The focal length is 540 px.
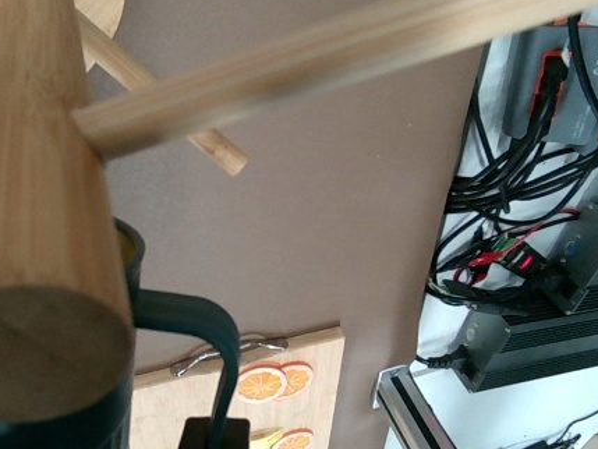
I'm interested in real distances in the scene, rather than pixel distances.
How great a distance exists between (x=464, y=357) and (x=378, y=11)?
2.125ft

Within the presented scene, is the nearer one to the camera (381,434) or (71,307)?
(71,307)

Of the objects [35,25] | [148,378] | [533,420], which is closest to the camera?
[35,25]

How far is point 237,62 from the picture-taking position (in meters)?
0.083

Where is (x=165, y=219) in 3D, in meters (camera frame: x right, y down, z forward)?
(-0.103, -0.004, 0.408)

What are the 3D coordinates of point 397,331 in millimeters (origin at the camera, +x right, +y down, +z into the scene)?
(110, 120, 609)

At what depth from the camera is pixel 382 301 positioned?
0.567 meters

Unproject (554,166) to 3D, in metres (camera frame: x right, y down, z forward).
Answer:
(0.233, -0.052, 0.524)

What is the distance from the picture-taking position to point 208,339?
0.115 meters

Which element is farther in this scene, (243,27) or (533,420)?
(533,420)

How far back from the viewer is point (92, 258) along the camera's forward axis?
0.206 feet

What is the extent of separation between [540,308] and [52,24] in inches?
23.86

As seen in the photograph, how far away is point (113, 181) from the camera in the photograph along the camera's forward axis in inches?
14.73

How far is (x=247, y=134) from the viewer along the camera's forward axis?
391mm

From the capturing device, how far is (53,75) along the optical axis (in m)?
0.097

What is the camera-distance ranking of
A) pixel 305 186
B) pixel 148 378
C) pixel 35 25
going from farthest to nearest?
pixel 148 378
pixel 305 186
pixel 35 25

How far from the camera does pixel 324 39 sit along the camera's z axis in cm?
8.0

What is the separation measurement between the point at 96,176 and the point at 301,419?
59.5cm

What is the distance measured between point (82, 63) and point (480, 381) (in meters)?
0.639

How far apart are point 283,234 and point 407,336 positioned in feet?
0.801

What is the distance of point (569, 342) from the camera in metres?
0.663

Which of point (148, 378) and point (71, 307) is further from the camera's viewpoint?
point (148, 378)

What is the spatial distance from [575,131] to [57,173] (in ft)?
1.491
